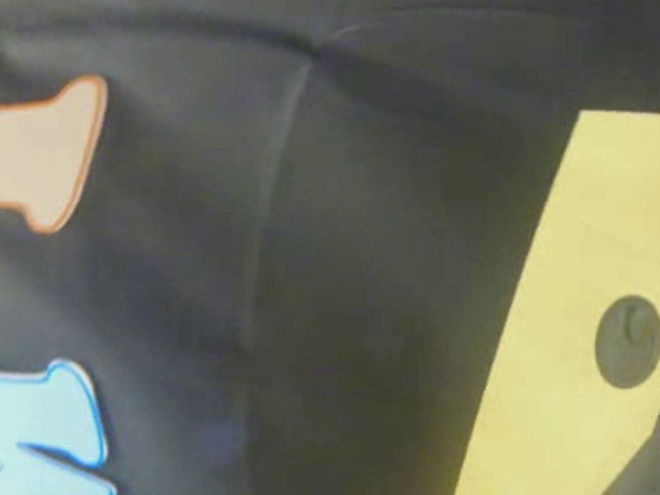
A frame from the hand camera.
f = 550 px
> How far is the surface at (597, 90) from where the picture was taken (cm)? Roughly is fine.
Roughly 52 centimeters.
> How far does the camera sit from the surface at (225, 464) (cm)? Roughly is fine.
Roughly 58 centimeters.
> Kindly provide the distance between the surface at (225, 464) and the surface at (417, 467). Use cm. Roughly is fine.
Roughly 23 centimeters.
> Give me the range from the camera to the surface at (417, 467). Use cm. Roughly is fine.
Roughly 58 centimeters.
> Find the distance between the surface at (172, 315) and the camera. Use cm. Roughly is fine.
Roughly 55 centimeters.
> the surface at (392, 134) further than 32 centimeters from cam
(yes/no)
Yes.
